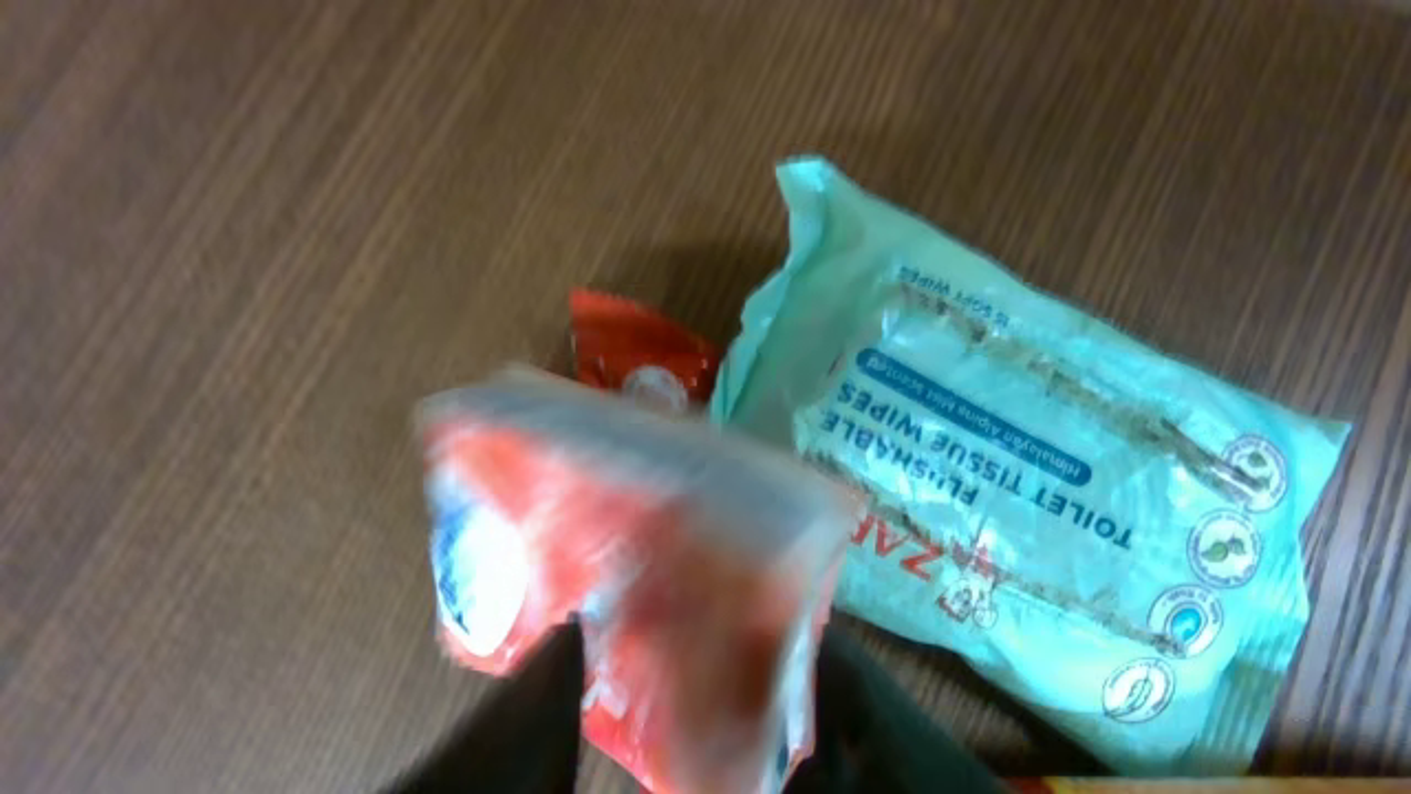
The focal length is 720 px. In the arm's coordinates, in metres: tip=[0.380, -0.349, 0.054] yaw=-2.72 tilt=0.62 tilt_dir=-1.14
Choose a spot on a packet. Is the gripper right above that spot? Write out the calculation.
Packet: pixel (1090, 484)
Going straight down, the gripper lands at: (697, 653)
Error right in the picture ≈ 0.069 m
Error up in the picture ≈ 0.025 m
Picture right, in the arm's axes = (cos(yaw), sin(yaw)) = (cos(-2.72), sin(-2.72)) = (-0.912, -0.409)
Picture up, in the arm's axes = (-sin(yaw), cos(yaw)) = (0.409, -0.912)
Move = error right · picture right + error up · picture up = 0.069 · (-0.912, -0.409) + 0.025 · (0.409, -0.912) = (-0.053, -0.051) m
Goal = tip + move = (0.380, -0.349) + (-0.053, -0.051) = (0.327, -0.400) m
Length of the move = √((-0.053)² + (-0.051)²) = 0.074 m
Lined up (within 0.02 m)? 0.074 ≥ 0.02, so no
